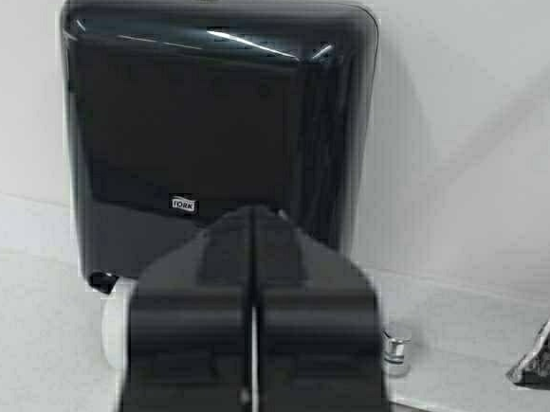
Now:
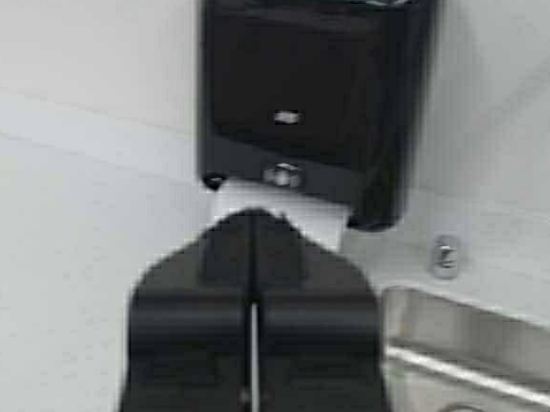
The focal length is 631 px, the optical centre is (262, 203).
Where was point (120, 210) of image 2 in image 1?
[1, 313]
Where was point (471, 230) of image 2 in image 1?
[423, 312]
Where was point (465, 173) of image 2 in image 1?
[410, 247]
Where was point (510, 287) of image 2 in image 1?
[474, 379]
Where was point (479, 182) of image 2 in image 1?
[428, 256]
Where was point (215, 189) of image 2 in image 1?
[107, 290]
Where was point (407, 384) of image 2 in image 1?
out of view
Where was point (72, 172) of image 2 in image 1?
out of view
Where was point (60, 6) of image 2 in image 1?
out of view
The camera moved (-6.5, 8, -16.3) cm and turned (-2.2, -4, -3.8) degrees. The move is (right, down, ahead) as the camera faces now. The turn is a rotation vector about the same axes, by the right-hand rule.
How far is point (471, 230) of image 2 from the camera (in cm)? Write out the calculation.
Same point in image 1: (423, 312)
Lens distortion: small
Corrected for the turn = (423, 312) rotated by (2.2, 4, 3.8) degrees = (463, 301)
Parallax in y = 301 − 230 = 71 px
Pixels from centre = 301 − 203 = 98 px
Depth = (focal length × move down − pixels from centre × move ahead) ÷ parallax = (631 × 8 − 98 × (-16.3)) ÷ 71 = (5048 − (-1597.4)) ÷ 71 = 6645.4 ÷ 71 = 93.6 cm
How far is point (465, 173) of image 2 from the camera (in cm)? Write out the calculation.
Same point in image 1: (410, 247)
Lens distortion: small
Corrected for the turn = (410, 247) rotated by (2.2, 4, 3.8) degrees = (454, 235)
Parallax in y = 235 − 173 = 62 px
Pixels from centre = 235 − 203 = 32 px
Depth = (focal length × move down − pixels from centre × move ahead) ÷ parallax = (631 × 8 − 32 × (-16.3)) ÷ 62 = (5048 − (-521.6)) ÷ 62 = 5569.6 ÷ 62 = 89.8 cm
